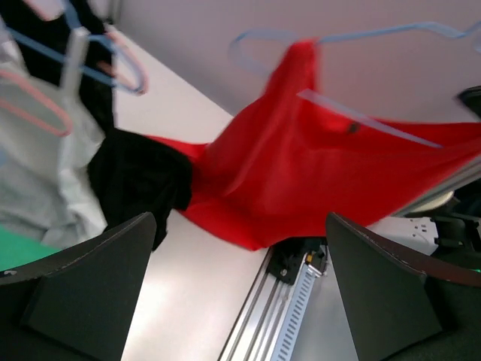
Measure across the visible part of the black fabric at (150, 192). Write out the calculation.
True size ≈ 19.7 cm
Edge pixels: (89, 166), (186, 208)
Size in pixels = √((186 - 89)² + (208 - 166)²) = 106 px
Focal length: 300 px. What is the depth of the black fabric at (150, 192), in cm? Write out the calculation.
Distance = focal length · true size / size in pixels = 300 · 19.7 / 106 = 55.8 cm
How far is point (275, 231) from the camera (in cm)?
59.0
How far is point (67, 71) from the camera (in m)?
0.388
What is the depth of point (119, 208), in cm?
53.0
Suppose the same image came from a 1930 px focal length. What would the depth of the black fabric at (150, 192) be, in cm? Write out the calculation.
Distance = focal length · true size / size in pixels = 1930 · 19.7 / 106 = 358.7 cm
